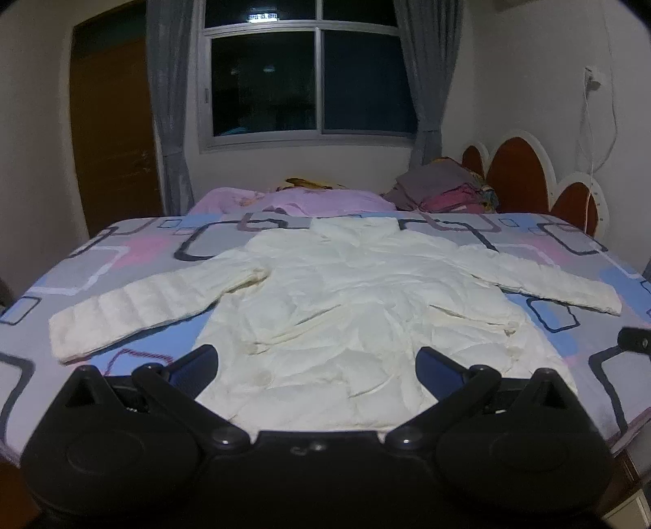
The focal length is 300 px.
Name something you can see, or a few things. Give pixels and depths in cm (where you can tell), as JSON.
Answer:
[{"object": "cream quilted jacket", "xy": [350, 309], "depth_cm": 44.7}, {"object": "pink blanket", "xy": [309, 202]}, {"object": "window", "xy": [309, 81]}, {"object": "bed sheet", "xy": [122, 252], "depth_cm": 69.1}]

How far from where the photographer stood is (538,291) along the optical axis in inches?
20.66

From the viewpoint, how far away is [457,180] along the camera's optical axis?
169.6 cm

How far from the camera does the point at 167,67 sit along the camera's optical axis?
1.559 meters

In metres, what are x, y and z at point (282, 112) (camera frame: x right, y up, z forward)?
(-0.289, 1.248, 2.041)

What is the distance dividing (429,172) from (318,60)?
1182 mm

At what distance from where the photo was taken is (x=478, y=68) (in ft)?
5.706

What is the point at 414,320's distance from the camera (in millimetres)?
436

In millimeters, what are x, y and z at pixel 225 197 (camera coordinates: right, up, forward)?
(-474, 396, 1428)

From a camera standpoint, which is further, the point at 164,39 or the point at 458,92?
the point at 458,92

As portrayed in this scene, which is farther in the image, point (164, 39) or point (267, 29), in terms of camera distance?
point (267, 29)

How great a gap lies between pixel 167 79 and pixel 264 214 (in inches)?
64.10

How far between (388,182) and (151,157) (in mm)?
1890

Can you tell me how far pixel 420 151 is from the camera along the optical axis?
212.7 centimetres

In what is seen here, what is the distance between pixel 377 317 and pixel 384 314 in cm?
1.1

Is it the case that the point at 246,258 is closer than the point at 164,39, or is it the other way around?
the point at 246,258

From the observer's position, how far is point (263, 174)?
2189 mm

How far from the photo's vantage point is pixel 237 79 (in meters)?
1.876
